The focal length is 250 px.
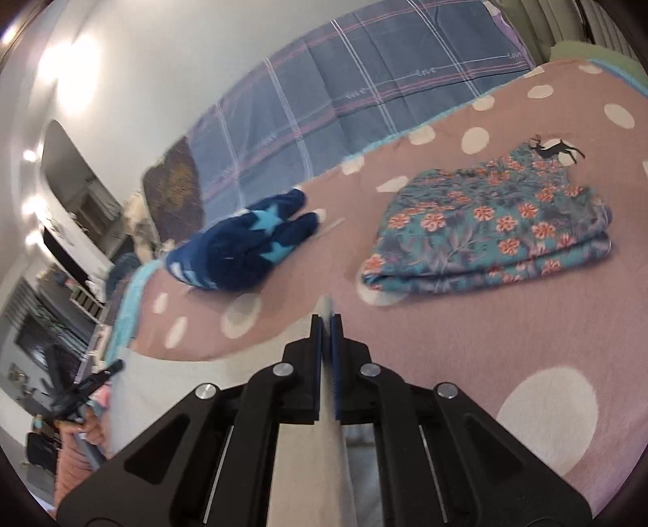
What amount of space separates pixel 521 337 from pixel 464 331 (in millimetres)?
41

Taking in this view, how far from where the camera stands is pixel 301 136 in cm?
76.9

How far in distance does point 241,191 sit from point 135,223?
31.58 inches

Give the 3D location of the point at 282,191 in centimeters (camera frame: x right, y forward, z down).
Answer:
(-14.9, 83.9, -22.9)

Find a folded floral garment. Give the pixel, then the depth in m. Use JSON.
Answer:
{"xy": [490, 231], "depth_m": 0.155}

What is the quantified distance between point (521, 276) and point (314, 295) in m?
0.19

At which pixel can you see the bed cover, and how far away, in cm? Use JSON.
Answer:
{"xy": [506, 333], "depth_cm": 12.0}

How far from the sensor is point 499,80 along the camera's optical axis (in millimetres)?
484

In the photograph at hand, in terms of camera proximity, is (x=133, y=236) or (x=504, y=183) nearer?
(x=504, y=183)

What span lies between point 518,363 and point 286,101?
3.075 feet

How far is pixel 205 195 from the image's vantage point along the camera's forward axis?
3.273 ft

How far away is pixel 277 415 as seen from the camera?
0.203 ft

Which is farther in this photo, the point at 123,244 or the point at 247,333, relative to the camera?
the point at 123,244

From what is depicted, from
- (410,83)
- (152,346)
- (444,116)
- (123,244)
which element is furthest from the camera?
(123,244)

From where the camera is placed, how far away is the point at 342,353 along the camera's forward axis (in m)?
0.09

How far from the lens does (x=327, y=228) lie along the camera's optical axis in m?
0.37

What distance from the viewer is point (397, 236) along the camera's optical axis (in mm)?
200

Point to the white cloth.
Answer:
[174,375]

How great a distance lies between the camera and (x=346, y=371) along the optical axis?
8.2 cm

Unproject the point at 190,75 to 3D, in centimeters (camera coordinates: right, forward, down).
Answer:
(-64.7, 82.8, -87.7)
